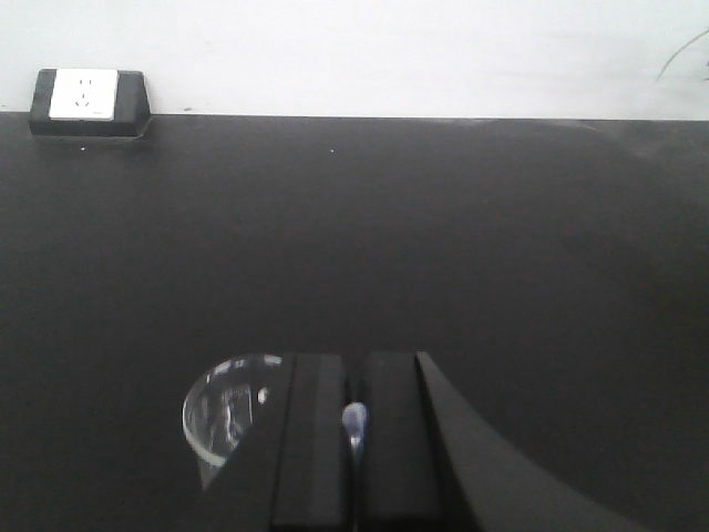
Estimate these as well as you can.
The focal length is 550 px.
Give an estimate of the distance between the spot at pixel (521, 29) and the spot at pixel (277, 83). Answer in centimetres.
About 37.8 centimetres, straight-line.
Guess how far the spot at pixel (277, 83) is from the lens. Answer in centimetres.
The depth is 84.9 centimetres.
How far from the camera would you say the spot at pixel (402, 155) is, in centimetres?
The camera is 78.0 centimetres from the spot at pixel (402, 155).
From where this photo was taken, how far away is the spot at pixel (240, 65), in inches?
It's 32.6 inches away.
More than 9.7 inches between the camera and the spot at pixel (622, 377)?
Yes.
